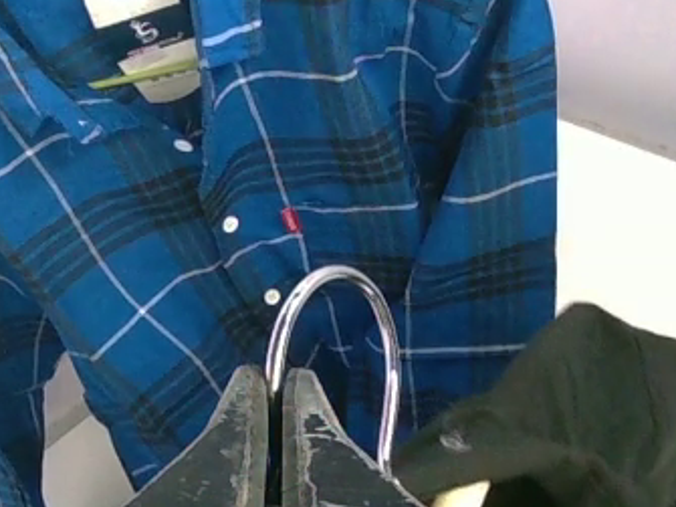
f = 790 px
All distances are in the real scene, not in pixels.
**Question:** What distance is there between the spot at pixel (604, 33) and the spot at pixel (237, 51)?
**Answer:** approximately 24.5 inches

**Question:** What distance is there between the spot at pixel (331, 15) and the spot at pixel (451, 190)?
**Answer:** approximately 5.2 inches

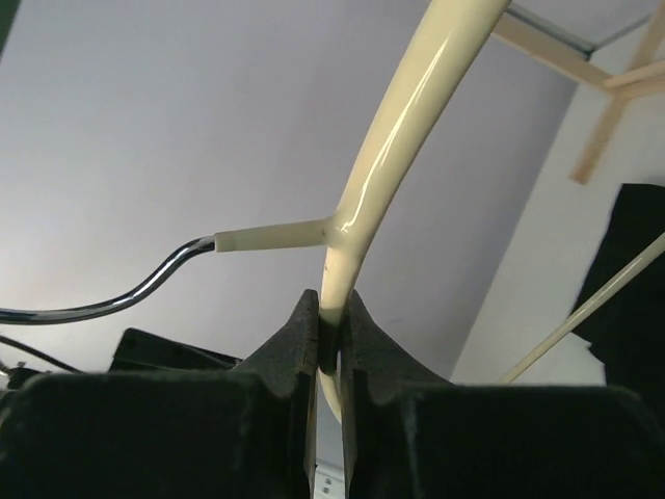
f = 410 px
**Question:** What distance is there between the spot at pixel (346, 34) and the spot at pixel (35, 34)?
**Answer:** approximately 21.2 inches

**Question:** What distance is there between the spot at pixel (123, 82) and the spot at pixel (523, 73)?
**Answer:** approximately 29.1 inches

